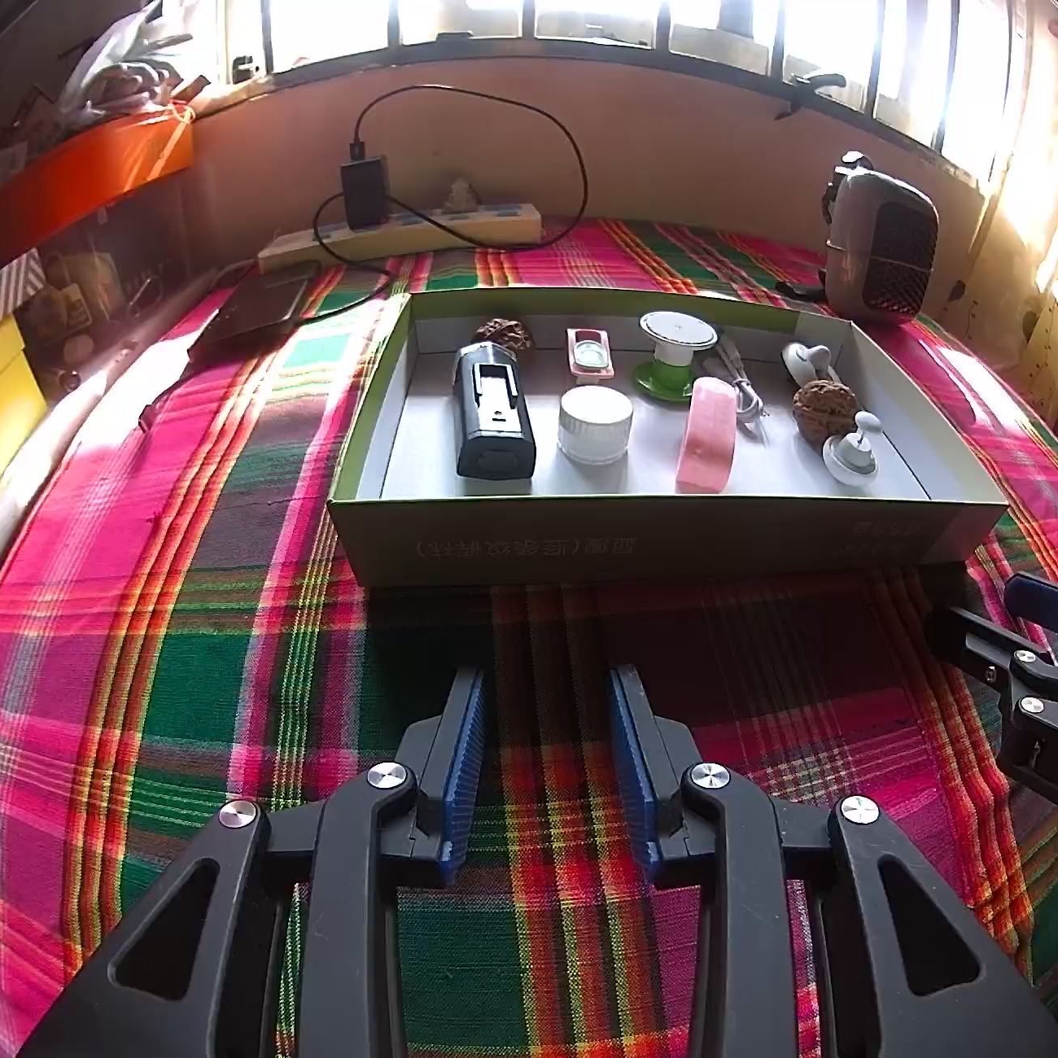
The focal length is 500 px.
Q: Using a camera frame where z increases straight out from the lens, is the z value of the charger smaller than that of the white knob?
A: no
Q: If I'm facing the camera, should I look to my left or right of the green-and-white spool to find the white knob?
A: left
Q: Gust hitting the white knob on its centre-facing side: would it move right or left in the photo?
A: right
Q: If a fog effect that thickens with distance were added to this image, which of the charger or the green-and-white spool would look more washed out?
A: the charger
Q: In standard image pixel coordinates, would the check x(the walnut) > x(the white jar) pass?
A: yes
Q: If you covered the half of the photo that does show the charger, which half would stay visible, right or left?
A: right
